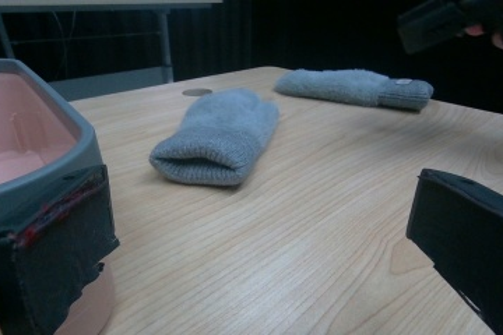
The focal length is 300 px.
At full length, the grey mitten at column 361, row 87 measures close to 20.8 cm.
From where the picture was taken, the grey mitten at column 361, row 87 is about 42.4 cm away.
